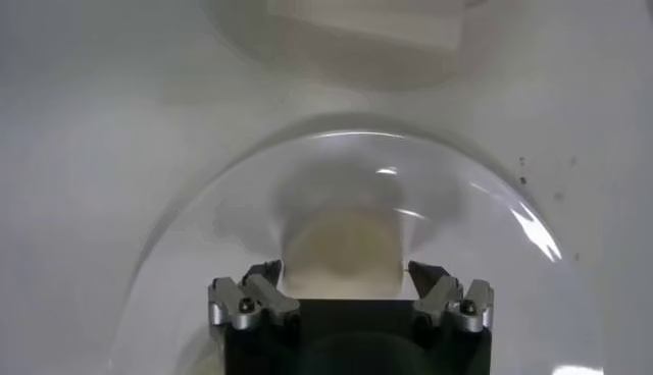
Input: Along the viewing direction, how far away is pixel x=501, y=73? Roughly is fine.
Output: Around 11 in.
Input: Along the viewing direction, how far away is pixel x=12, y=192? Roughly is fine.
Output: Around 9 in.
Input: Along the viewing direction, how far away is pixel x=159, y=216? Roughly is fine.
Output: Around 9 in.
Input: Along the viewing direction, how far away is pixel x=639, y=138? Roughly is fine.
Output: Around 11 in.
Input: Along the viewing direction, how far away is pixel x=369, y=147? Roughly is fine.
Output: Around 10 in.
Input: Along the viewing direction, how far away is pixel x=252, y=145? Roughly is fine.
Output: Around 10 in.
